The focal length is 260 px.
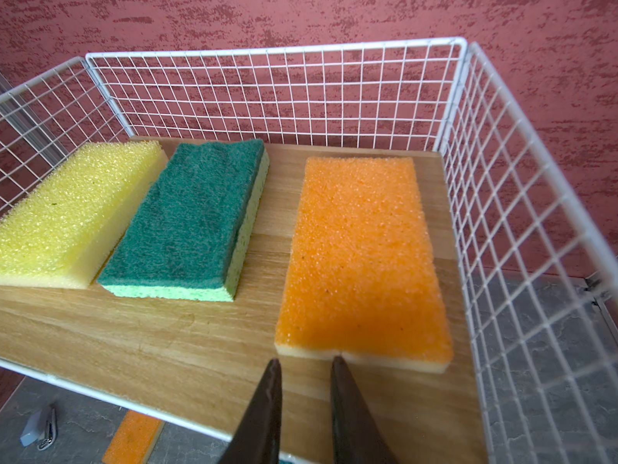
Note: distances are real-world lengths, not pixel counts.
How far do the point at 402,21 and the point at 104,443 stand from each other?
76.0 cm

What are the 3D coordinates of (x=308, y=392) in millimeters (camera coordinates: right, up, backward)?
(-1, -63, -111)

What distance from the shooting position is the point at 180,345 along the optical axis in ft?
0.42

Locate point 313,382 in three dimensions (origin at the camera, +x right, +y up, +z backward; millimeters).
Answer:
(2, -60, -113)

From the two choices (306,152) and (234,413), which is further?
(306,152)

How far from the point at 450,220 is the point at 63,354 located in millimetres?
222

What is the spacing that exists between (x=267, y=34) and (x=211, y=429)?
1.288ft

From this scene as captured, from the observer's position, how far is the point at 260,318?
131 mm

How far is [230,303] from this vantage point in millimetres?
138

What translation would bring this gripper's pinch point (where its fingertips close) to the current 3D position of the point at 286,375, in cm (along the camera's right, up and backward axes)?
(-0.6, -1.0, -2.0)

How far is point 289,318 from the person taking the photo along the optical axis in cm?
11.2

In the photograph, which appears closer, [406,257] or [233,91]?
[406,257]

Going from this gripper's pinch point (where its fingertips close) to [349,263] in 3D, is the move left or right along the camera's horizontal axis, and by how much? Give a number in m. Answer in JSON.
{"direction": "right", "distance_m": 0.023}

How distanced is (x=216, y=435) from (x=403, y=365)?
0.08 metres

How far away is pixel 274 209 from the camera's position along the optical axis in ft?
0.58

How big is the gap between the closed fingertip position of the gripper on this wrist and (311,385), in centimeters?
2.2

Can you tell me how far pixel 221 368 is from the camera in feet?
0.39

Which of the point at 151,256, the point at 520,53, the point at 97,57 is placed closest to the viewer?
the point at 151,256

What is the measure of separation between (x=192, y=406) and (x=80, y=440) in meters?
0.57

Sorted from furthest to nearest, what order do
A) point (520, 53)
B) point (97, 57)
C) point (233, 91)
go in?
point (233, 91) → point (520, 53) → point (97, 57)

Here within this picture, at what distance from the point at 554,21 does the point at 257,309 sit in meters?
0.41

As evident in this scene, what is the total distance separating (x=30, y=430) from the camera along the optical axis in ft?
1.43

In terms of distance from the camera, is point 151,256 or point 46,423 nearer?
point 151,256

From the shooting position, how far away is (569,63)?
1.018 ft

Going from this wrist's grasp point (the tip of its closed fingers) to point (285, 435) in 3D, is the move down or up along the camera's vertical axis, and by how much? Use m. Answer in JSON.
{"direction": "down", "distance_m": 0.026}

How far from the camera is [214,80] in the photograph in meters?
0.40

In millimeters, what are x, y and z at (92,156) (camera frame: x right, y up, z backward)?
(-171, 56, -199)
